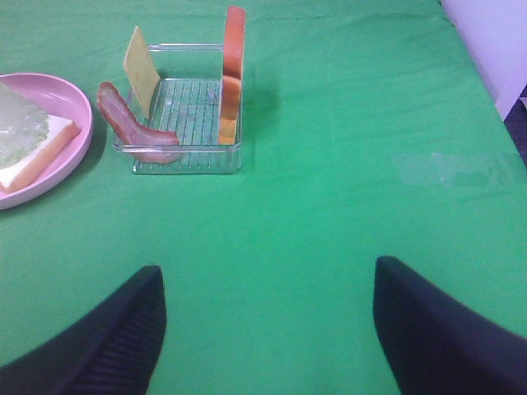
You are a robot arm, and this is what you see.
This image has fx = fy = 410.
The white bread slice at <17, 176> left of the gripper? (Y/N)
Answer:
Y
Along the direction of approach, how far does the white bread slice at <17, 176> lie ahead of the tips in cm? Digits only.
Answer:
31.2
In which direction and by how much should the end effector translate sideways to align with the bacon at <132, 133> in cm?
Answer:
left: 13.4
